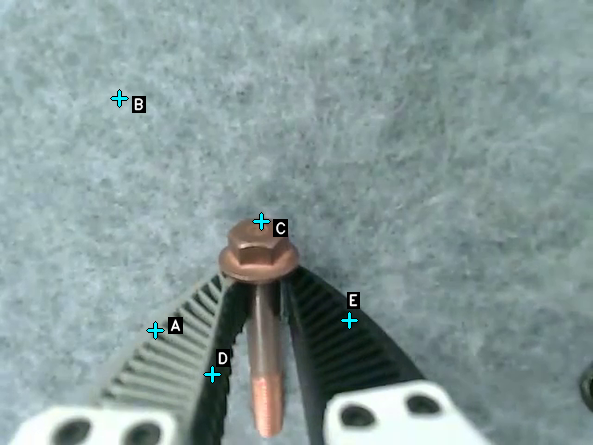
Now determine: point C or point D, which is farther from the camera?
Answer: point C
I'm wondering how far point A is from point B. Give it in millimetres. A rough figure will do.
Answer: 64
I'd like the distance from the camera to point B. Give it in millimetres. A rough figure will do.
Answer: 115
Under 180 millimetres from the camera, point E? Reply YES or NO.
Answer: YES
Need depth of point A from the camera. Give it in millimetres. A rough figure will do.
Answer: 96
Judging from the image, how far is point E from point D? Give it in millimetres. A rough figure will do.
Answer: 34
